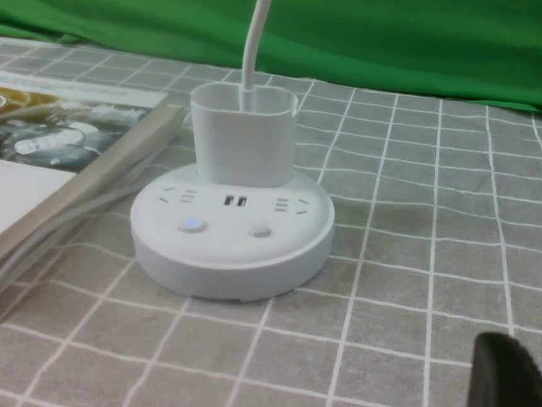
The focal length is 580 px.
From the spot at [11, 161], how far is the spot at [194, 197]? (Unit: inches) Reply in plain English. The vector from the spot at [11, 161] to the spot at [194, 197] has a length of 5.1 in.
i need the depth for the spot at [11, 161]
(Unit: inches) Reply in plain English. In camera coordinates, the spot at [11, 161] has a depth of 16.5 in.
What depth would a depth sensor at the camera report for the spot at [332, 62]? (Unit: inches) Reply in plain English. The depth of the spot at [332, 62] is 26.3 in.
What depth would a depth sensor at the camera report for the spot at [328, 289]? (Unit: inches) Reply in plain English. The estimated depth of the spot at [328, 289] from the camera is 14.4 in.
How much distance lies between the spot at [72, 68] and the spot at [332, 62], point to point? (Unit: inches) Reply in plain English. The 3D distance between the spot at [72, 68] and the spot at [332, 62] comes to 11.2 in.
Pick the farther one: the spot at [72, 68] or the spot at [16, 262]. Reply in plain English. Between the spot at [72, 68] and the spot at [16, 262], the one lying at greater depth is the spot at [72, 68].
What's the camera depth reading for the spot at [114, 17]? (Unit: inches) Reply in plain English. The spot at [114, 17] has a depth from the camera of 28.1 in.
